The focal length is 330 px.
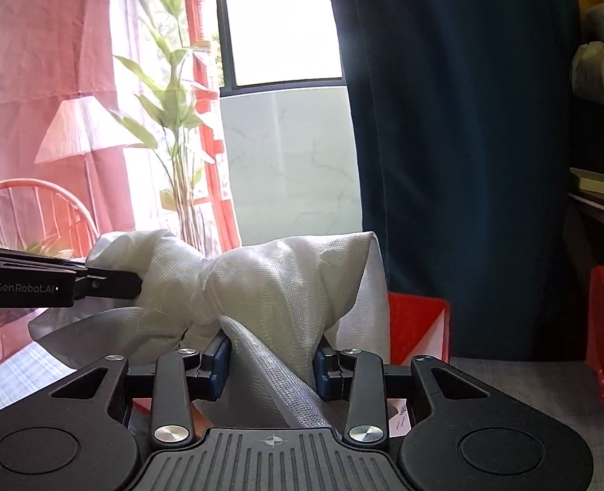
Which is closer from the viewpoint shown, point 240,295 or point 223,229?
point 240,295

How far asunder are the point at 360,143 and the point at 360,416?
363 mm

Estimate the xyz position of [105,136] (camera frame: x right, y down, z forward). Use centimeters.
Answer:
(-41.4, -24.0, 59.4)

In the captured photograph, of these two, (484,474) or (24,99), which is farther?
(24,99)

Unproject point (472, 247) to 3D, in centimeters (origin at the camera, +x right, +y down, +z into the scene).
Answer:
(21.0, 0.1, 36.9)

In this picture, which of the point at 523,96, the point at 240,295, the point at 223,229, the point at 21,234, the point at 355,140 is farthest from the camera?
the point at 223,229

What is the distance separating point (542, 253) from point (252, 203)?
187.6cm

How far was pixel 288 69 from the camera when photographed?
186.0 cm

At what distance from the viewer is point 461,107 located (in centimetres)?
30.9

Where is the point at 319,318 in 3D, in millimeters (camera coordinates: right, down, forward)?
(7, 27, 123)

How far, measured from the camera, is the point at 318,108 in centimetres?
183.8

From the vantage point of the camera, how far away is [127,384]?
7.5 cm

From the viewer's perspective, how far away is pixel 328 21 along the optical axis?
1725 millimetres

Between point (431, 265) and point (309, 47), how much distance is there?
187.0 centimetres

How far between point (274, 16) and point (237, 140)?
0.868 meters

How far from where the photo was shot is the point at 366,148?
1.260 ft

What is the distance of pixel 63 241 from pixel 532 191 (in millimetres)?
760

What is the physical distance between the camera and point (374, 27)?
1.054 feet

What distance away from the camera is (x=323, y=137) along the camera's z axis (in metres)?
1.892

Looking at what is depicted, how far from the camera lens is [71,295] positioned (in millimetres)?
129

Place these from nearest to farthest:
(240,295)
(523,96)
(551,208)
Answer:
(240,295) → (523,96) → (551,208)

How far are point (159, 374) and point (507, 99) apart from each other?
0.369 metres
